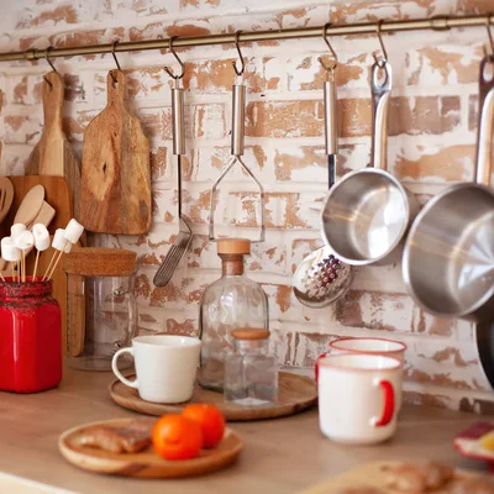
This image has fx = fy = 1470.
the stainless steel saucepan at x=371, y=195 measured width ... 0.1 m
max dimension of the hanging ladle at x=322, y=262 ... 0.4 m
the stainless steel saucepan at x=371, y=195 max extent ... 0.3 m
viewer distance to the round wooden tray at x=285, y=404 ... 1.8 m
